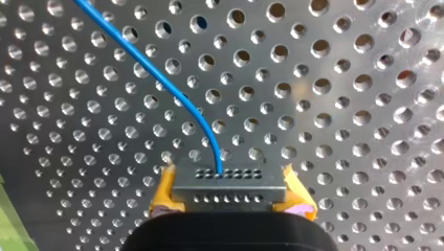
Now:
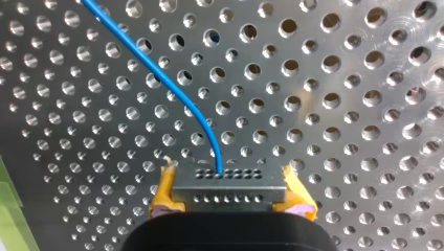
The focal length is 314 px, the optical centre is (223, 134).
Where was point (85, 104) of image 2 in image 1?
[73, 95]
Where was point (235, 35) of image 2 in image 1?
[222, 20]
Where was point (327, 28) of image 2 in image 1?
[315, 12]
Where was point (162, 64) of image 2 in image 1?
[150, 52]
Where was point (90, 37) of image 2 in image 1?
[75, 26]
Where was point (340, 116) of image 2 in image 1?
[331, 102]
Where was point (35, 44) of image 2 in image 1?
[18, 35]
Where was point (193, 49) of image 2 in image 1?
[180, 36]
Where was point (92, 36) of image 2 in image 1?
[77, 25]
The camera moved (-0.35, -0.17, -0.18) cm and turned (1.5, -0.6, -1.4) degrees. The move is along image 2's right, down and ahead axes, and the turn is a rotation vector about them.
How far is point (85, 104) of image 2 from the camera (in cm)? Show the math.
In image 1: (73, 95)
Lens distortion: small
Without the rotation = (73, 95) rotated by (-1.5, 0.6, 1.4) degrees = (78, 100)
Shift in x = 78 − 85 = -7 px, too small to triangulate
Depth by eye ≈ 20.8 cm
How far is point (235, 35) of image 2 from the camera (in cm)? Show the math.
In image 1: (222, 20)
Lens distortion: small
Without the rotation = (222, 20) rotated by (-1.5, 0.6, 1.4) degrees = (228, 29)
Shift in x = 228 − 235 = -7 px, too small to triangulate
Depth by eye ≈ 16.5 cm
